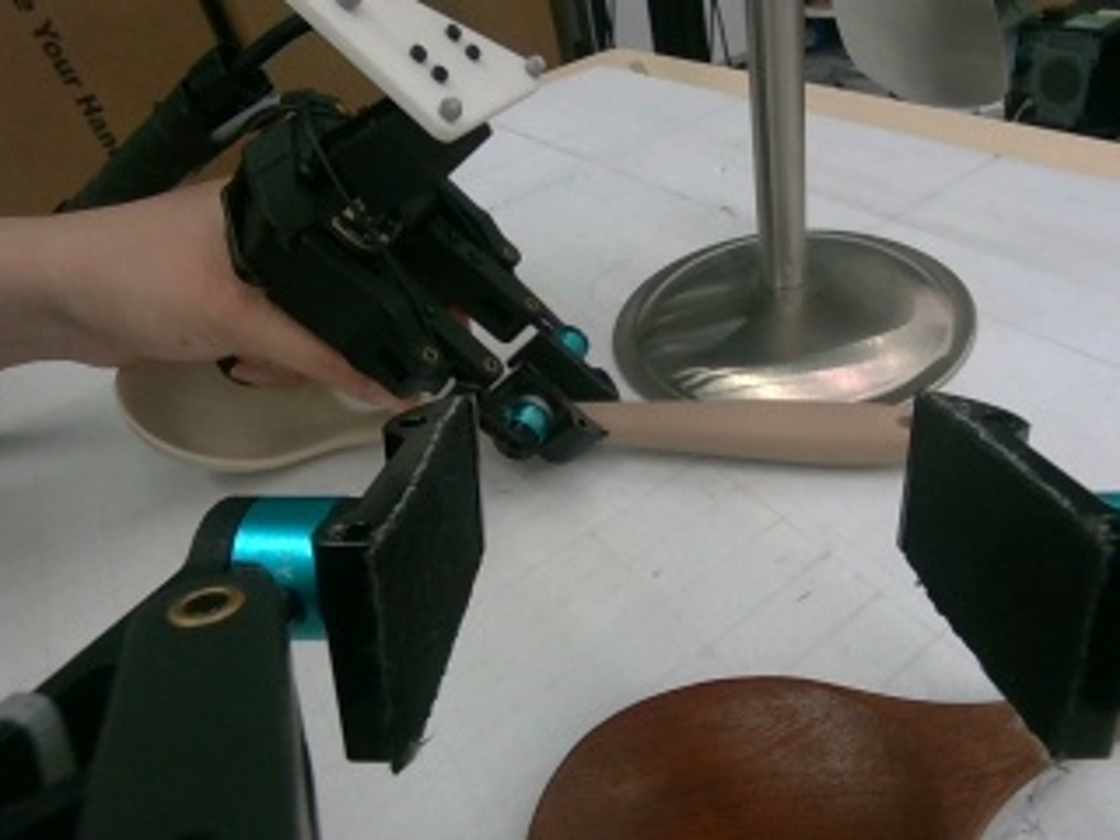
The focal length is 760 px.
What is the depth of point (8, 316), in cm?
25.0
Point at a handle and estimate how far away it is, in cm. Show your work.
Location: (733, 432)
Edge pixels: (744, 461), (746, 402)
Apparent span = √((746 − 744)² + (461 − 402)²) = 59 px
Physical span ≈ 2.0 cm
Distance = focal length × physical span ÷ apparent span = 760 × 2.0 ÷ 59 = 25.8 cm
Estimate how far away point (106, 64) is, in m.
1.574
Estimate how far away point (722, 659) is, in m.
0.207
